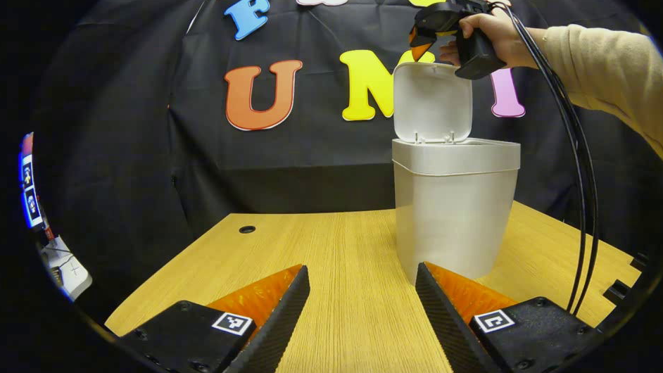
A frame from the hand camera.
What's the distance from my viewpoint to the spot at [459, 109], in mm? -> 386 mm.
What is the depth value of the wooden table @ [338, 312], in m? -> 0.299 m.
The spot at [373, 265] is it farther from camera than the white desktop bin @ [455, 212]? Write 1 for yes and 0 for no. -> 1
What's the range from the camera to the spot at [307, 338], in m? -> 0.242 m.
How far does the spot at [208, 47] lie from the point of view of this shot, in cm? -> 64.2 cm.
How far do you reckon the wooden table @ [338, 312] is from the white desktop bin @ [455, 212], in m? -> 0.243 m.
